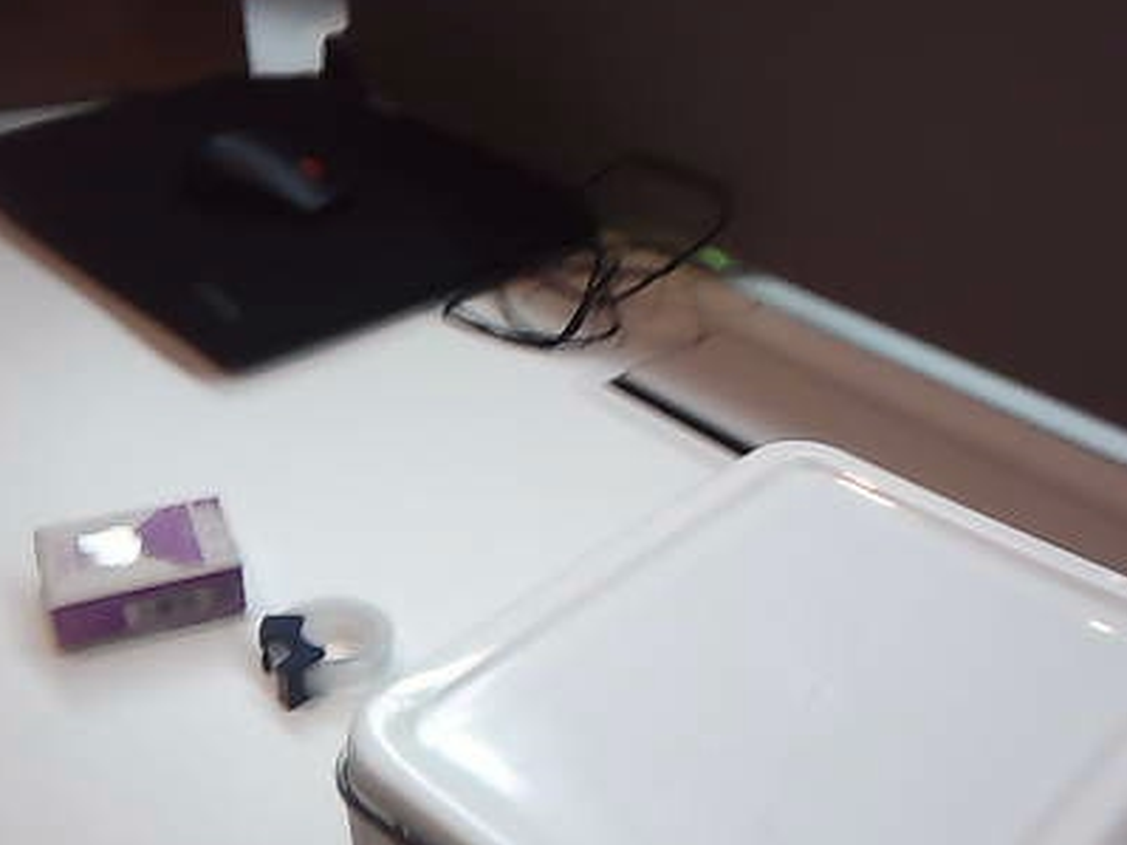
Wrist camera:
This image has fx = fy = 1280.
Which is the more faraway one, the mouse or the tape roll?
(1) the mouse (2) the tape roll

1

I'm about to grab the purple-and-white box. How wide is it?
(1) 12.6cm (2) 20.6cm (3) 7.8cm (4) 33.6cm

3

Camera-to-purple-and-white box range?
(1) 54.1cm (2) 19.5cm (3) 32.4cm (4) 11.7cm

1

